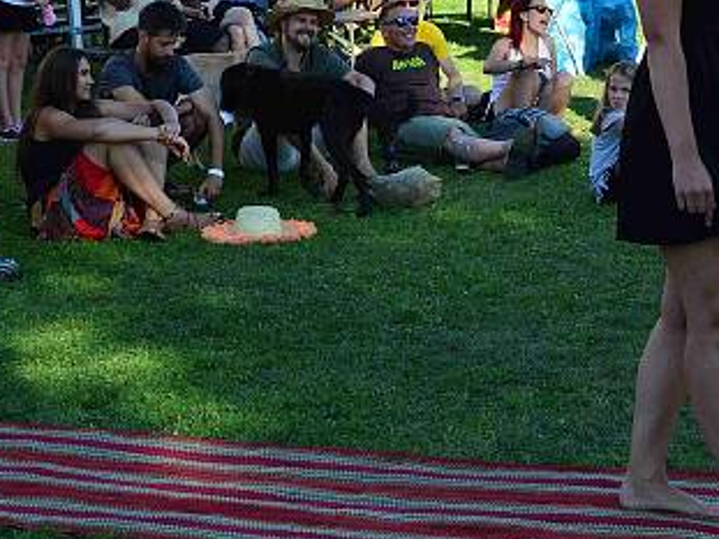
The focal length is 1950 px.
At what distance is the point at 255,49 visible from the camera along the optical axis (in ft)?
33.6

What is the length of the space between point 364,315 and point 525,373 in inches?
40.6

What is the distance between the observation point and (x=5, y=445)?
5900 millimetres

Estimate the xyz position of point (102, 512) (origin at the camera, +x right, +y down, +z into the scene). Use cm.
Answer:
(-67, 63, 521)

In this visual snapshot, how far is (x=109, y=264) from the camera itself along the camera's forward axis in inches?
331

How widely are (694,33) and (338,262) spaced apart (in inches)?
158

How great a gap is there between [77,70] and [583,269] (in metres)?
2.48

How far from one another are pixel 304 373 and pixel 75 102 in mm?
2739

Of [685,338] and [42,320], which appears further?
[42,320]

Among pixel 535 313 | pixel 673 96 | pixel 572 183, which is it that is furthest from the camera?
pixel 572 183

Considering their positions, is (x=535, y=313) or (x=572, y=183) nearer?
(x=535, y=313)

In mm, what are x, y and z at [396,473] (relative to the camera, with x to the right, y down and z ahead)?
(105, 567, 5511)

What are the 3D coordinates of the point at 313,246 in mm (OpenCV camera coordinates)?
(-204, -103, 8665)

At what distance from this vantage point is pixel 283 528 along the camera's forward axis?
506 cm

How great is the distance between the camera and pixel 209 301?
767cm

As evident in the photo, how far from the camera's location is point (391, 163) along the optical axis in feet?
33.8

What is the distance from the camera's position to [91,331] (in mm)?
7272

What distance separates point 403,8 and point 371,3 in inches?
209

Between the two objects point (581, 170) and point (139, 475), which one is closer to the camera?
point (139, 475)

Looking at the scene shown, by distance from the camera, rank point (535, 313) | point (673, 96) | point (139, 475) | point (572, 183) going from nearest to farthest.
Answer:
point (673, 96) → point (139, 475) → point (535, 313) → point (572, 183)

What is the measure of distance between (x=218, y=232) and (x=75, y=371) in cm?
214

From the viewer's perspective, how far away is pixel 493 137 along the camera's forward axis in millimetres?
10400

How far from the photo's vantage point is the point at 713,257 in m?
4.48
